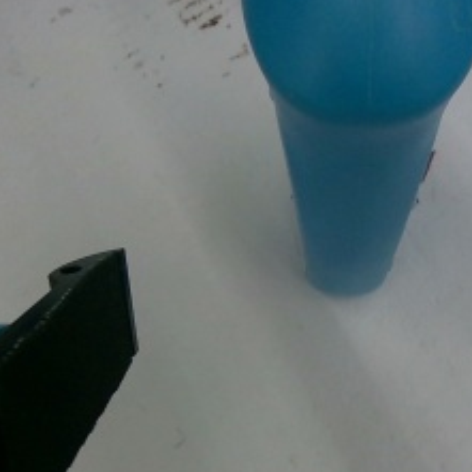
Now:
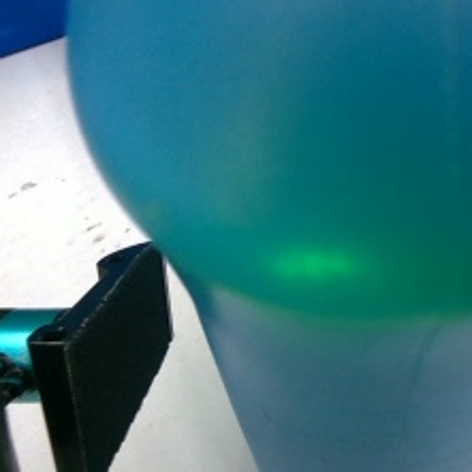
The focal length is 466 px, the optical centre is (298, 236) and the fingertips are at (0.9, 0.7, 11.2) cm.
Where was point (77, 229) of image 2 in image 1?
[119, 55]
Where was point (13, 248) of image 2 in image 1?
[69, 71]
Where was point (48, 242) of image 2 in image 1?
[97, 66]
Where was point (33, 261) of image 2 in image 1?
[88, 83]
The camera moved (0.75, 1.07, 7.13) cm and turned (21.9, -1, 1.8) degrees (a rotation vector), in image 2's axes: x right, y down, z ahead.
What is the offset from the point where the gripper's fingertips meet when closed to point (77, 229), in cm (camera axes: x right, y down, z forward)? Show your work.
Same point in image 1: (119, 55)
Lens distortion: small
With the camera's turn undone = (119, 55) rotated by (-21.9, 1, -1.8) degrees = (137, 247)
Disparity in x = 137 - 77 = 60 px
Pixels from centre = 137 - 298 = -161 px
Depth = (focal length * move right - pixels from centre * move ahead) / disparity = (466 * 0.75 - (-161) * 7.13) / 60 = (349.5 - (-1147.93)) / 60 = 1497.43 / 60 = 25.0 cm
Right of the camera = (x - centre x) * depth / focal length = (77 - 298) * 25.0 / 466 = -11.9 cm
Down from the camera = (y - centre y) * depth / focal length = (229 - 236) * 25.0 / 466 = -0.4 cm
Offset = (right, down, depth) - fingertips = (-11.9, -0.4, 25.0) - (0.9, 0.7, 11.2) = (-12.8, -1.1, 13.8) cm
Would the fingertips close on that exact spot? no
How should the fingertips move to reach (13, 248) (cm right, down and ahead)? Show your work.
Same point in image 1: (69, 71)
Lens distortion: small
With the camera's turn undone = (69, 71) rotated by (-21.9, 1, -1.8) degrees = (89, 263)
Disparity in x = 89 - 13 = 76 px
Pixels from centre = 89 - 298 = -209 px
Depth = (focal length * move right - pixels from centre * move ahead) / disparity = (466 * 0.75 - (-209) * 7.13) / 76 = (349.5 - (-1490.17)) / 76 = 1839.67 / 76 = 24.2 cm
Right of the camera = (x - centre x) * depth / focal length = (13 - 298) * 24.2 / 466 = -14.8 cm
Down from the camera = (y - centre y) * depth / focal length = (248 - 236) * 24.2 / 466 = 0.6 cm
Offset = (right, down, depth) - fingertips = (-14.8, 0.6, 24.2) - (0.9, 0.7, 11.2) = (-15.7, -0.1, 13.0) cm
Would the fingertips close on that exact spot? no
